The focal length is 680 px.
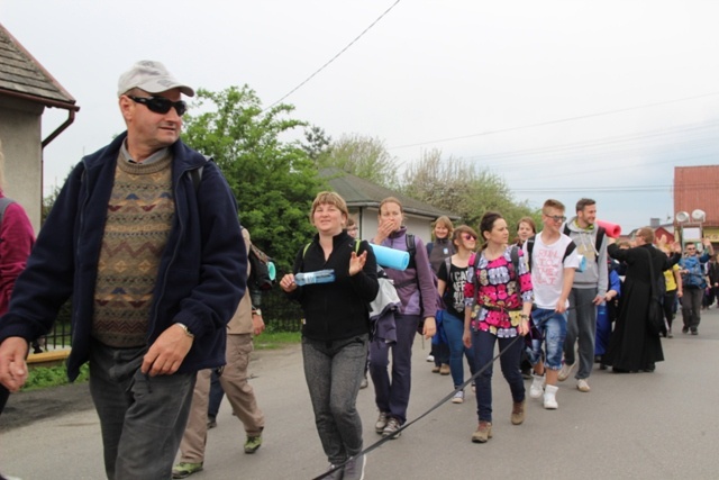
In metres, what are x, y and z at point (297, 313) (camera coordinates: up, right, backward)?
(-1.67, -1.42, -15.52)

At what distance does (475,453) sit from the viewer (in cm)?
556

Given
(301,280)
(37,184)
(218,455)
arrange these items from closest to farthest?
(301,280) → (218,455) → (37,184)

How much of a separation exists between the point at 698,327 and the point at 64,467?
616 inches

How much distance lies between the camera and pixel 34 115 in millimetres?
11289

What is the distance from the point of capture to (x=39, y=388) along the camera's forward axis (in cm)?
833

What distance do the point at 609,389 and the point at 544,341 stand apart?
1397 millimetres

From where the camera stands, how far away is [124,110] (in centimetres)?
281

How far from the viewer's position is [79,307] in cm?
269

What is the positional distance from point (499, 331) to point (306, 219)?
9.29 meters

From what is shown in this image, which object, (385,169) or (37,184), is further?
(385,169)

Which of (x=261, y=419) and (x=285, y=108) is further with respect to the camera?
(x=285, y=108)

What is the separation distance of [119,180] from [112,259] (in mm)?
333

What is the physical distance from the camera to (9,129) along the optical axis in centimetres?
1092

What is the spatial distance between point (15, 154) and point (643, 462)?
10.1 meters

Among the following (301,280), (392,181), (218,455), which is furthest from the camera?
(392,181)

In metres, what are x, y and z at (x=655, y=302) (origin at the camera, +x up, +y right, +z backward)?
(-0.89, 4.17, -9.59)

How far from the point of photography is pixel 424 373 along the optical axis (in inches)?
367

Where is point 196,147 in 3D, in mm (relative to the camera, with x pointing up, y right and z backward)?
(1900, -3372, -14023)

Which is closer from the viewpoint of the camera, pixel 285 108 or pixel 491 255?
pixel 491 255

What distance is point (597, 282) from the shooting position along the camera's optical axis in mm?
8062

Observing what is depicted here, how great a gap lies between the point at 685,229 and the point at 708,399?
21.1m

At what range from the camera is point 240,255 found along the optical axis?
279cm
